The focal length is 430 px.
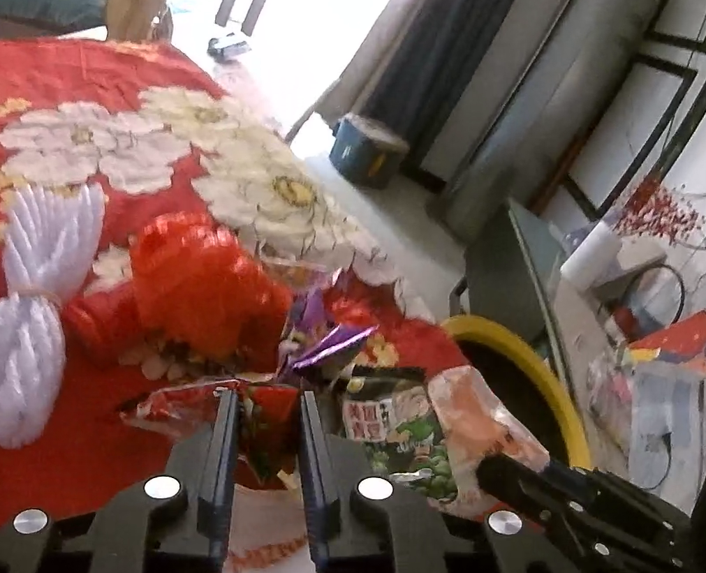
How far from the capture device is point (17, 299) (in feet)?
0.470

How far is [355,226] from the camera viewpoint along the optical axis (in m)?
0.377

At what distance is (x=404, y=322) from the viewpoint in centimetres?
31.9

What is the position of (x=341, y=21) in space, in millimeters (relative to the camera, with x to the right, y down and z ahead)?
(2, -1675, 2354)

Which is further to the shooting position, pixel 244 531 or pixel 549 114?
pixel 549 114

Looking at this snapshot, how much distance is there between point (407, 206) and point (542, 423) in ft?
5.208

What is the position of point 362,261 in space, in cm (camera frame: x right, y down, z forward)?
(0.7, -2.0, 34.2)

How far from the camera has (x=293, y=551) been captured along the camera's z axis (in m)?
0.125

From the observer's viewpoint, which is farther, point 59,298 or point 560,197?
point 560,197

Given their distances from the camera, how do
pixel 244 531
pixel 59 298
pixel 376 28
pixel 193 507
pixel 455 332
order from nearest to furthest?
pixel 193 507 → pixel 244 531 → pixel 59 298 → pixel 455 332 → pixel 376 28

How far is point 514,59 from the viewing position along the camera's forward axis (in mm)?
1784

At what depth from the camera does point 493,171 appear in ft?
6.010

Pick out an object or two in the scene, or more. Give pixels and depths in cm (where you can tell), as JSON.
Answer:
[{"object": "green pea packet", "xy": [401, 435], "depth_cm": 17.2}, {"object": "red wrapper", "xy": [265, 421], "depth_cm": 11.2}, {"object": "purple wrapper", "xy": [327, 348], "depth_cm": 17.1}, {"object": "red mesh bag", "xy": [202, 282]}]

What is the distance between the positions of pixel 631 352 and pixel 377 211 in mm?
1181

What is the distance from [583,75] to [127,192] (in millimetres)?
1902

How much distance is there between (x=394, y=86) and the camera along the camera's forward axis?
1.909 m

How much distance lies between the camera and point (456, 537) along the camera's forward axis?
7.1 cm

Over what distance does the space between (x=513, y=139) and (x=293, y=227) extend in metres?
1.711
